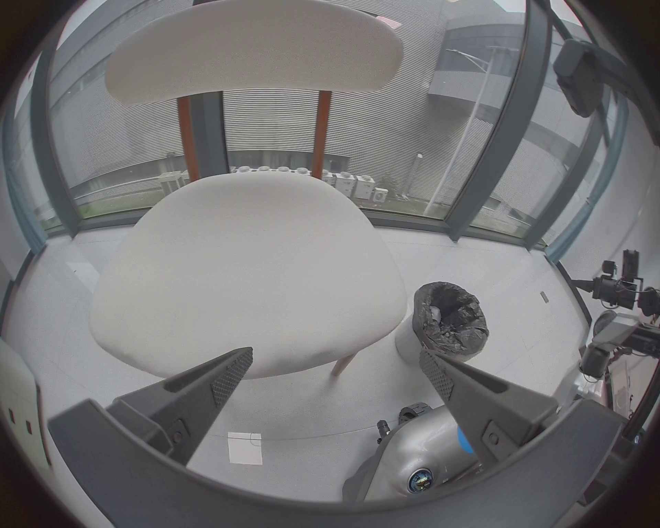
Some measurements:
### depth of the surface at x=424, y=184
The surface at x=424, y=184 sits about 93.4 cm away.

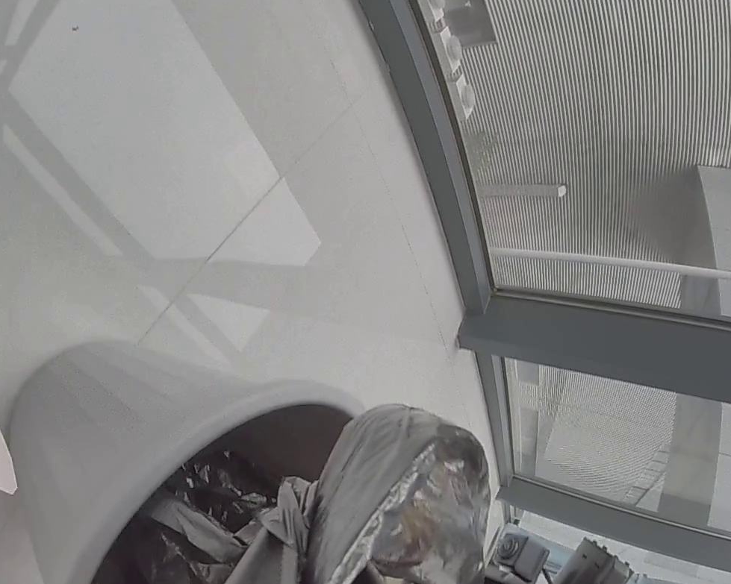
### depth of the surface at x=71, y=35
The surface at x=71, y=35 sits about 22.1 cm away.

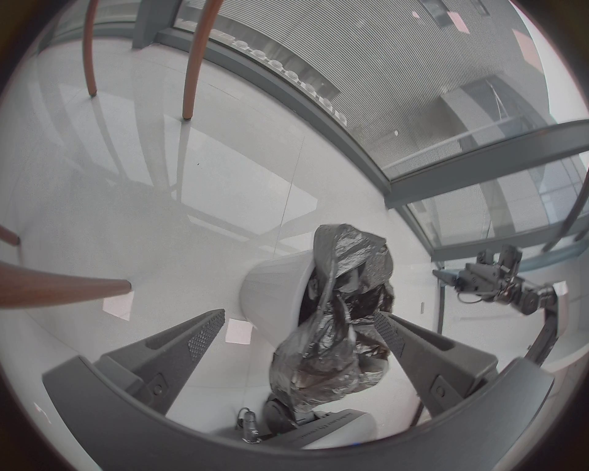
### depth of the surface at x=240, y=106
The surface at x=240, y=106 sits about 39.8 cm away.

